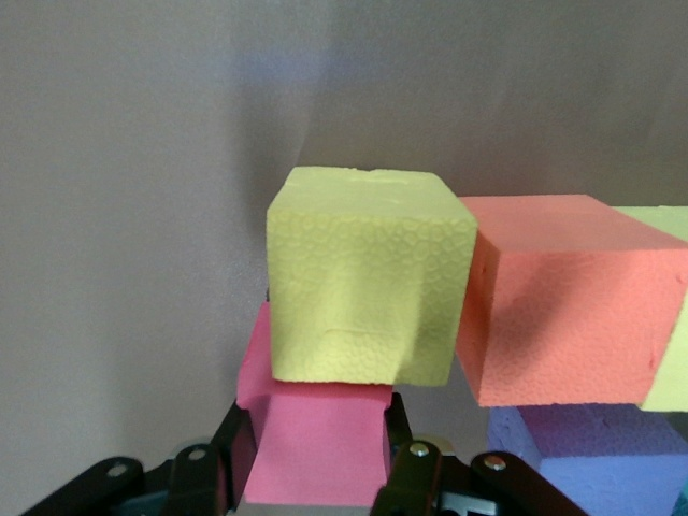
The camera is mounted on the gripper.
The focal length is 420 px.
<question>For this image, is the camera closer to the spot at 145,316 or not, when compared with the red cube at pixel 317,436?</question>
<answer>No</answer>
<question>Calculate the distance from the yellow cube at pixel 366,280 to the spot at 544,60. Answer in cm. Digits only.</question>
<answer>11.2</answer>
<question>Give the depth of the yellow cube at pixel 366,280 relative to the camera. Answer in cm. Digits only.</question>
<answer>12.1</answer>
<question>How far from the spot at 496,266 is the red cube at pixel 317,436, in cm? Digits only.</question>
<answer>8.4</answer>
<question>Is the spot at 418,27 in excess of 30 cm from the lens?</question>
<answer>No</answer>
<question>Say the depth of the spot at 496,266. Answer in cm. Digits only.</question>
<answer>12.4</answer>
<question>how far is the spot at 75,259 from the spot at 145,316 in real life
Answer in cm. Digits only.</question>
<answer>4.0</answer>
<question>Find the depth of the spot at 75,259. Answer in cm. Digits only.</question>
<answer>18.7</answer>
